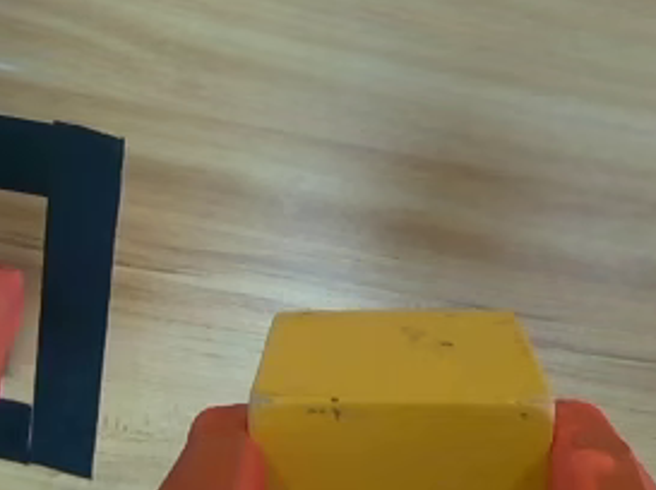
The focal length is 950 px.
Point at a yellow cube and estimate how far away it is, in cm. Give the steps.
Location: (400, 426)
Edges: (270, 476), (544, 476)
Size in pixels = 544 − 270 = 274 px
Actual size ≈ 4.0 cm
Depth = focal length × actual size ÷ size in pixels = 950 × 4.0 ÷ 274 = 13.9 cm
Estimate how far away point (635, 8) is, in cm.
23.2
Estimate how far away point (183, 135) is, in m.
0.251
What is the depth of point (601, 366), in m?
0.262
